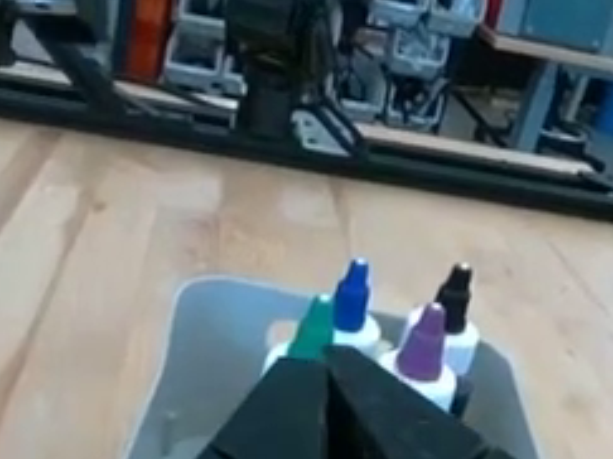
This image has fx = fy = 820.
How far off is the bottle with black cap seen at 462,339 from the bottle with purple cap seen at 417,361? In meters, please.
0.027

